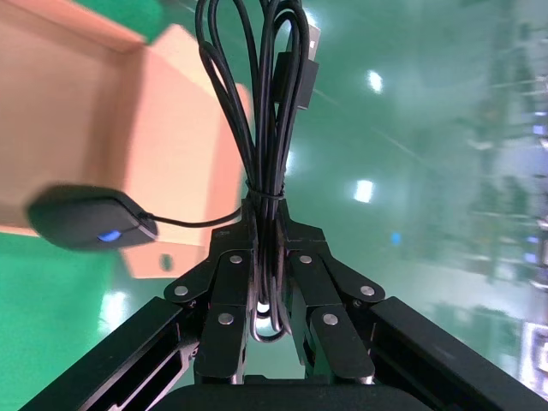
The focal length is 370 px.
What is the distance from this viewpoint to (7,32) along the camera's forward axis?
36.2 centimetres

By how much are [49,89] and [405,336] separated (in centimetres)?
44.2

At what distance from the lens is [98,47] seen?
0.43 metres

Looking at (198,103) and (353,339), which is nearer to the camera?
(353,339)

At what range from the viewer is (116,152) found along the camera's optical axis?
43.2 cm

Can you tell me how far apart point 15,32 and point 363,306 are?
44.9cm

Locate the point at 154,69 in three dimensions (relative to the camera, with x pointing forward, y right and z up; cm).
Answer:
(44.6, -14.6, 16.6)

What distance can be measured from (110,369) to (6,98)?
40.6 centimetres

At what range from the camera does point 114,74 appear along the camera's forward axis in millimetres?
447

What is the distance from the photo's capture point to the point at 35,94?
0.38 meters

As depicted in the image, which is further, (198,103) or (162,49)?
(198,103)

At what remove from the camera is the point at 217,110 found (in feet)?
1.84

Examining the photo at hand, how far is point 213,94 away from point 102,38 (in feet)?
0.57

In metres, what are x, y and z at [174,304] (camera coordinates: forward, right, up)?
(0.094, -0.026, -0.026)

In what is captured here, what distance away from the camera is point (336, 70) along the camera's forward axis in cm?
83.6

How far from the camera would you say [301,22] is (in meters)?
0.12

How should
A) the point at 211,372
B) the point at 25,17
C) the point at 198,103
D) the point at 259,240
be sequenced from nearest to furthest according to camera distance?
1. the point at 211,372
2. the point at 259,240
3. the point at 25,17
4. the point at 198,103

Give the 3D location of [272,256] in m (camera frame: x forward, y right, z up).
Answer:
(0.142, -0.001, -0.019)

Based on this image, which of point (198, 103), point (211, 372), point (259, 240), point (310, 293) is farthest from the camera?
point (198, 103)

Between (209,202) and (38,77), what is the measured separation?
0.27 meters

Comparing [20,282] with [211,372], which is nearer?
[211,372]

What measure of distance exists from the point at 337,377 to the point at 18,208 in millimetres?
414

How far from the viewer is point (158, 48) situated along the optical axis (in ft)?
1.46
